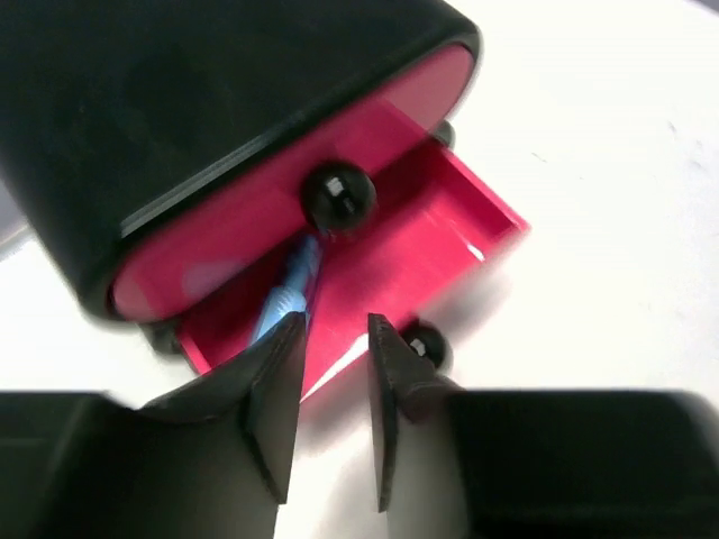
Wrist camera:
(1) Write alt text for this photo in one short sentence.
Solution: A black gripper reaches toward an open pink drawer holding a blue item, on a white surface.
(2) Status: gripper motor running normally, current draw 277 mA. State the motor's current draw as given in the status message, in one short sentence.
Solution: The motor's current draw is 277 mA.
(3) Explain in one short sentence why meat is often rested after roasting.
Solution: Resting lets the juices settle back through the meat, so less runs out when it is carved.
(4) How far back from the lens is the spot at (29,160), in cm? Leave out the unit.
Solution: 15.4
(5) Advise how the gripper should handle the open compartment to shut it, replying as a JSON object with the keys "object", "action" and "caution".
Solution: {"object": "pink drawer", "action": "push its front gently and straight back into the dark housing", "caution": "keep the fingers clear of the edges and make sure the item inside doesn't stick out"}
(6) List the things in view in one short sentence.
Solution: In view are a dark case with a pink front and a round black knob, an open pink drawer with a blue pen-like item inside, another round black knob, black gripper fingers and a white surface.
